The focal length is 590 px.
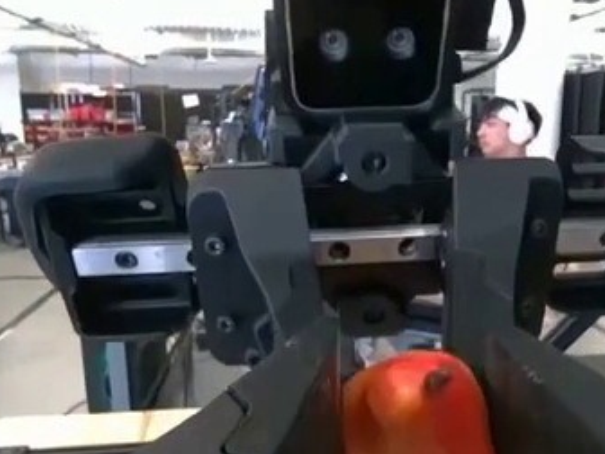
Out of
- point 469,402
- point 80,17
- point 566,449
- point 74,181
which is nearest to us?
point 566,449

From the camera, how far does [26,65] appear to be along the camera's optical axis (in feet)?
17.726

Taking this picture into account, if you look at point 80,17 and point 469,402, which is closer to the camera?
point 469,402

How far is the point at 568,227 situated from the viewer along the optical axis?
0.542 ft

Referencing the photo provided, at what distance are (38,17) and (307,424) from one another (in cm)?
595.3

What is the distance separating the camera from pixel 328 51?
16.5 cm

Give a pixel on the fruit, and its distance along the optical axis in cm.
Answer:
(418,449), 9.0 cm

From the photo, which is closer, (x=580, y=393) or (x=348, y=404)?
(x=580, y=393)

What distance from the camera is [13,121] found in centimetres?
542.6

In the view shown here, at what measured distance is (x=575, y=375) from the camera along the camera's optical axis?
0.077 metres

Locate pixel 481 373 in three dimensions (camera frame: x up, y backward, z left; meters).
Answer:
(-0.028, -0.108, -0.035)

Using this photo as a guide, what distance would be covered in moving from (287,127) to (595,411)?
126 mm

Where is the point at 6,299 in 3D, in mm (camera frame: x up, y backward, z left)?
(-508, -4190, 2026)

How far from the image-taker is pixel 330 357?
8.8cm

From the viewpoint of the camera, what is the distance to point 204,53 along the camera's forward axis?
536.7cm

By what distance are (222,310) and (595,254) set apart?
114mm

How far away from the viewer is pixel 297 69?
167mm
